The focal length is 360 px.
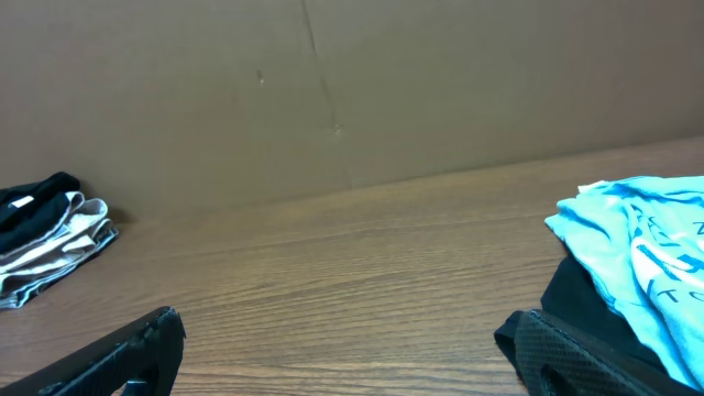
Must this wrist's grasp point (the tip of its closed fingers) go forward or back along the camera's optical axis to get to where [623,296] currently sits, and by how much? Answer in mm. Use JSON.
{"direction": "forward", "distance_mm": 173}

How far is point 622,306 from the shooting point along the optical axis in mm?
258

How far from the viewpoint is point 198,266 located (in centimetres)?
52.9

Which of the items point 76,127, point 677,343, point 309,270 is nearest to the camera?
point 677,343

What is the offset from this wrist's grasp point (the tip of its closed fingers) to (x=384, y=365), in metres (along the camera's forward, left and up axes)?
(0.206, -0.030, -0.108)

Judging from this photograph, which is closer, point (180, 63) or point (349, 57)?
point (349, 57)

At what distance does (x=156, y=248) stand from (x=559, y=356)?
2.203 feet

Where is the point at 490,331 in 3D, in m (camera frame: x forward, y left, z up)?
(0.307, -0.122, -0.117)

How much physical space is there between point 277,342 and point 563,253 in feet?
1.01

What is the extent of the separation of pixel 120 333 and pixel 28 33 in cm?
76.5

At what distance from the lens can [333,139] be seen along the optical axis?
0.61 metres

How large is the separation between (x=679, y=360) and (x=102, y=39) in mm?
786

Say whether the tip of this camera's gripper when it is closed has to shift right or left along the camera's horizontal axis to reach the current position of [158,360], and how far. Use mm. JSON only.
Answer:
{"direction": "left", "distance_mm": 45}

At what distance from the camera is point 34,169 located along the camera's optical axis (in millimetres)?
731

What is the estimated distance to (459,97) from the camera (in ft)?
1.82

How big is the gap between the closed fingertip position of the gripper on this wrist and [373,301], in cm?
29.1

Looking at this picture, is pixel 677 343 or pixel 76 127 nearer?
pixel 677 343

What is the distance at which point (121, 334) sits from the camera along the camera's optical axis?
0.07m

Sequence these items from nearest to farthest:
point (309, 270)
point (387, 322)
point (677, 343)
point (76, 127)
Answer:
point (677, 343) < point (387, 322) < point (309, 270) < point (76, 127)

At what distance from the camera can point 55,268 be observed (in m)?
0.59

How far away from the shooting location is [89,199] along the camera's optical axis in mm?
751

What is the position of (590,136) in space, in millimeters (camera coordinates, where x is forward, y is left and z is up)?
(561, -383, 94)

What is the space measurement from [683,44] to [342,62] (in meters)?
0.47

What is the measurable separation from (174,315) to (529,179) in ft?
1.77

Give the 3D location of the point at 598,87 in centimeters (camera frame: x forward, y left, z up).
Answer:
(52.5, -37.2, 16.2)

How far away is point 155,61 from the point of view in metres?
0.58

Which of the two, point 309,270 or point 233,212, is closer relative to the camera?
point 309,270
